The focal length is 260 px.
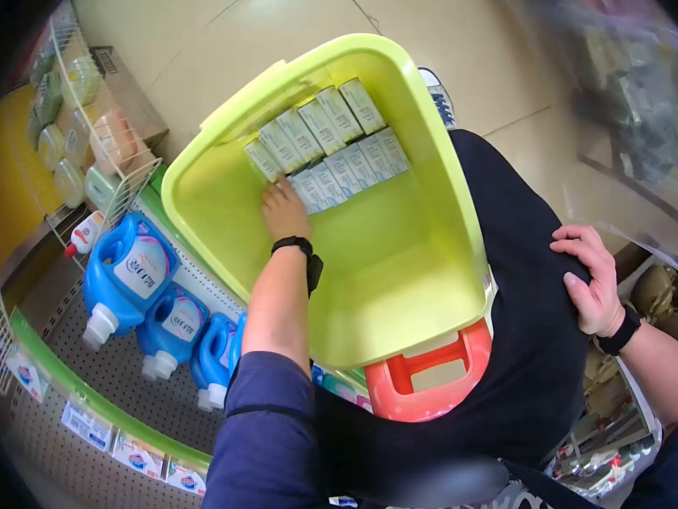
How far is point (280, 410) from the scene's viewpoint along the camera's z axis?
0.189 metres

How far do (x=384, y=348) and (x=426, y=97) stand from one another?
0.458 metres

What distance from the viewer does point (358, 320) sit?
0.594 metres

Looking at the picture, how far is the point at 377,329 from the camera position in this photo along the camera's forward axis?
21.77 inches

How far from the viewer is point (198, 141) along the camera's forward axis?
0.860ft

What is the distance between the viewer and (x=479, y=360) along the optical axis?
1.404 feet

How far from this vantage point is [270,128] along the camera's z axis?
39.1 centimetres

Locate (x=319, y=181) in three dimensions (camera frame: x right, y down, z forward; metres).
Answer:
(-0.040, -0.146, 0.508)

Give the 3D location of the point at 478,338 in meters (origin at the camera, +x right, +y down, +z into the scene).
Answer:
(0.285, 0.172, 0.462)

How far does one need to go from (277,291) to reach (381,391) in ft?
1.055

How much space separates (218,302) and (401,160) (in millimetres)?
533

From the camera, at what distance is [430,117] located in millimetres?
249

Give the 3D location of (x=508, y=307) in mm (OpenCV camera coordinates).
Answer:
(214, 66, 276)

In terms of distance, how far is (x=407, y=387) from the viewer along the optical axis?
28.19 inches

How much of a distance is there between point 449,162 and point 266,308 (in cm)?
27.3

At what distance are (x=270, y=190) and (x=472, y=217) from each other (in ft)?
1.257

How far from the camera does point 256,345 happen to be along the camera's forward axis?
9.94 inches
